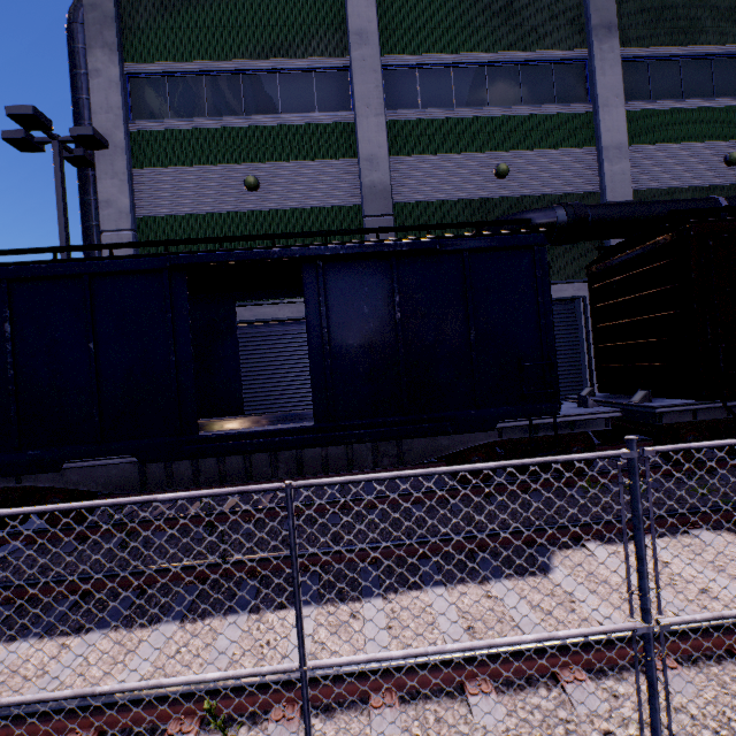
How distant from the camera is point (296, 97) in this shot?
11867mm

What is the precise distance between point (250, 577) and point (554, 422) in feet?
18.6

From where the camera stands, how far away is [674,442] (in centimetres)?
742

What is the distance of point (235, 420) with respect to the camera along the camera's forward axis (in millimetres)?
8633

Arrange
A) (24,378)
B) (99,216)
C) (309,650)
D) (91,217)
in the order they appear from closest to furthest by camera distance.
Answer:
(309,650), (24,378), (99,216), (91,217)

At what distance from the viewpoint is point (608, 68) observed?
12.2 meters

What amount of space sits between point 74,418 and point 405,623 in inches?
246

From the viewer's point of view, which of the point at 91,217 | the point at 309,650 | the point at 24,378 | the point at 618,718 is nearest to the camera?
the point at 618,718

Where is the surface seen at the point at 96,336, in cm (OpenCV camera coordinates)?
(-471, -55, 637)

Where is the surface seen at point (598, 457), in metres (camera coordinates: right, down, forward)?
(1.37, 0.53, 2.18)

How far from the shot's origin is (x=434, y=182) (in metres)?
12.0

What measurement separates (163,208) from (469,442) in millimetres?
11370

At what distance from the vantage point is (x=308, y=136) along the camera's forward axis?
1175 cm

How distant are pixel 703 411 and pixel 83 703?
9.91 meters

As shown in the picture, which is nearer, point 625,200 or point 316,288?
point 316,288

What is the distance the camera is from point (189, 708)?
2.89 m

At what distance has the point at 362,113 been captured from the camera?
38.2 feet

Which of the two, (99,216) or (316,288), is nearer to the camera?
(316,288)

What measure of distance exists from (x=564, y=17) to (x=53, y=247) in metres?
16.5

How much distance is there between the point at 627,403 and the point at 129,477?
385 inches

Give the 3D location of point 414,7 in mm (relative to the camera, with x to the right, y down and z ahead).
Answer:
(1520, -11764, 12008)

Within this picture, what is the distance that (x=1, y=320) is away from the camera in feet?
20.6

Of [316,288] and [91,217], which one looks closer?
[316,288]
